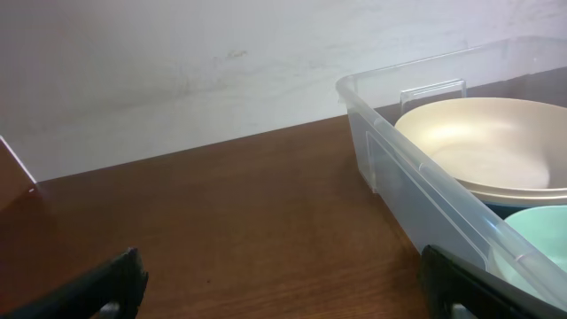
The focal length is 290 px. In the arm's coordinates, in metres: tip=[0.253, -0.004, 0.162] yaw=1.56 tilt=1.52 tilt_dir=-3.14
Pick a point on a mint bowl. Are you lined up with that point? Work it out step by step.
Mint bowl: at (540, 239)
Going straight down, the gripper lands: below the image
Error right in the image ≈ 0.177 m
Error up in the image ≈ 0.096 m
Image right, in the arm's axes = (cos(yaw), sin(yaw)) = (cos(1.56), sin(1.56)) = (0.011, 1.000)
Image up, in the arm's axes = (-sin(yaw), cos(yaw)) = (-1.000, 0.011)
Move = error right * image right + error up * image up = 0.177 * (0.011, 1.000) + 0.096 * (-1.000, 0.011) = (-0.094, 0.178) m
Target = tip + move = (0.253, -0.004) + (-0.094, 0.178) = (0.159, 0.174) m
Length of the move = sqrt((-0.094)^2 + 0.178^2) = 0.201 m
Lined up (within 0.02 m)? 0.201 >= 0.02, so no
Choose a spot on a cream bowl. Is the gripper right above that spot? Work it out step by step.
Cream bowl: at (492, 141)
Going straight down, the gripper lands: below the image
Error right in the image ≈ 0.250 m
Error up in the image ≈ 0.274 m
Image right, in the arm's axes = (cos(yaw), sin(yaw)) = (cos(1.56), sin(1.56)) = (0.011, 1.000)
Image up, in the arm's axes = (-sin(yaw), cos(yaw)) = (-1.000, 0.011)
Move = error right * image right + error up * image up = 0.250 * (0.011, 1.000) + 0.274 * (-1.000, 0.011) = (-0.271, 0.253) m
Target = tip + move = (0.253, -0.004) + (-0.271, 0.253) = (-0.018, 0.249) m
Length of the move = sqrt((-0.271)^2 + 0.253^2) = 0.371 m
Lined up (within 0.02 m)? 0.371 >= 0.02, so no
